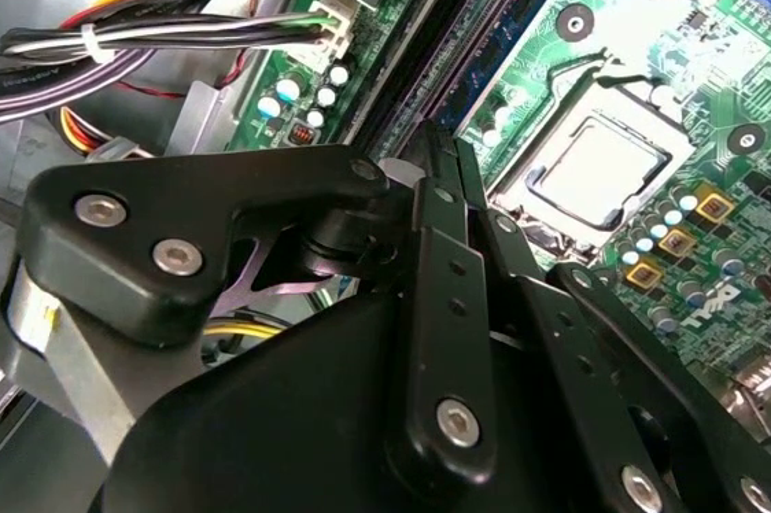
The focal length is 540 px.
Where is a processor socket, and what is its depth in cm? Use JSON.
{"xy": [607, 151], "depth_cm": 18.9}
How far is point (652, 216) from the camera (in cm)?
20.3
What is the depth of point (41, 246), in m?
0.069
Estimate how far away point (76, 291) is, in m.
0.070
